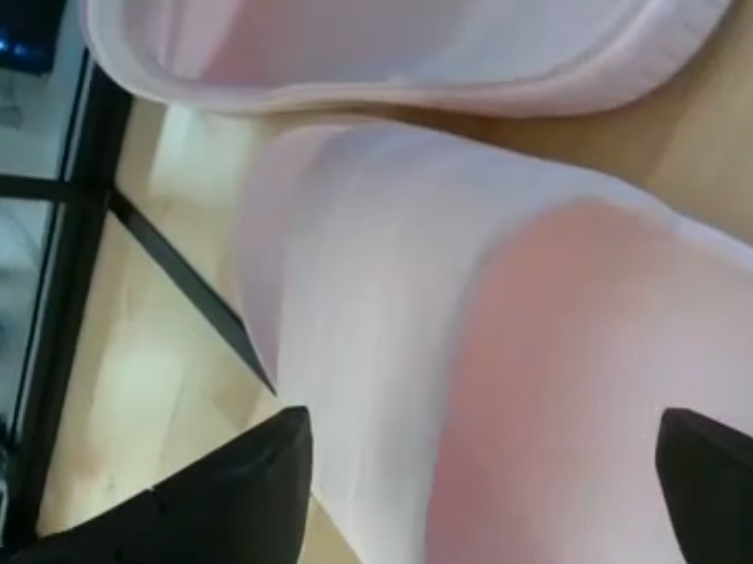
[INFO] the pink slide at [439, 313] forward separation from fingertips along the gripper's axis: 2.2cm
